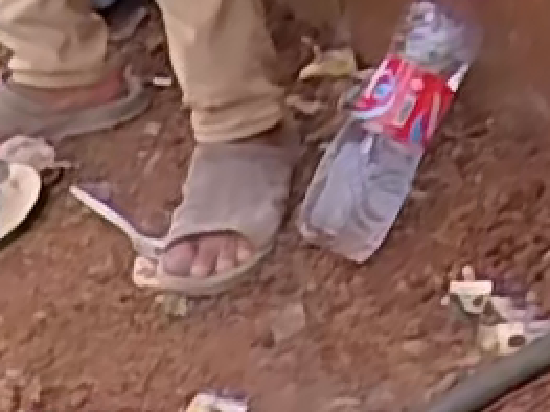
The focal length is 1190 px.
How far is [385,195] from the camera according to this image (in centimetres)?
118.2

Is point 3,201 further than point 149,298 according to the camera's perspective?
Yes

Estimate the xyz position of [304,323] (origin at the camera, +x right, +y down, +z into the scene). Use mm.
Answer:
(27, 106, 1079)

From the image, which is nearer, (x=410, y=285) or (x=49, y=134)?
(x=410, y=285)

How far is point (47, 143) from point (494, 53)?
20.14 inches

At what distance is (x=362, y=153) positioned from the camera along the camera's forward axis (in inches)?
46.22

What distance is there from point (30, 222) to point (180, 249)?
196 millimetres

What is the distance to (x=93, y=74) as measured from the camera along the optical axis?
4.590 ft

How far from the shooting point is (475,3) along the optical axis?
1.199 m

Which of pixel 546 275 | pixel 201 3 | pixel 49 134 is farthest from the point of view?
pixel 49 134

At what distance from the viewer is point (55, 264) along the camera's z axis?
122.2cm

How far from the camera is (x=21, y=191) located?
1.308 metres

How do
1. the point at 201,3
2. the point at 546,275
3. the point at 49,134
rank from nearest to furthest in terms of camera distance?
the point at 546,275
the point at 201,3
the point at 49,134

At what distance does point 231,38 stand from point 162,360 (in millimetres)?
319

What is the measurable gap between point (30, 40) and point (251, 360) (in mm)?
509

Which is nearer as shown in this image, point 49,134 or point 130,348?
point 130,348

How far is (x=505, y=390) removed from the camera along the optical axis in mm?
950

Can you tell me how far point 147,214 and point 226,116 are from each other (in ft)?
0.493

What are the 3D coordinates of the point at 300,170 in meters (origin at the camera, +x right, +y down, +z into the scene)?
(0.026, -0.037, 1.239)

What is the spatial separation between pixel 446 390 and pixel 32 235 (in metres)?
0.502

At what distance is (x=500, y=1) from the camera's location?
1.177 metres

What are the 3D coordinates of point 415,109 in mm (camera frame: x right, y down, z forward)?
(135, -93, 1141)

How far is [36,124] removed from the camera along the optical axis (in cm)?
137.7
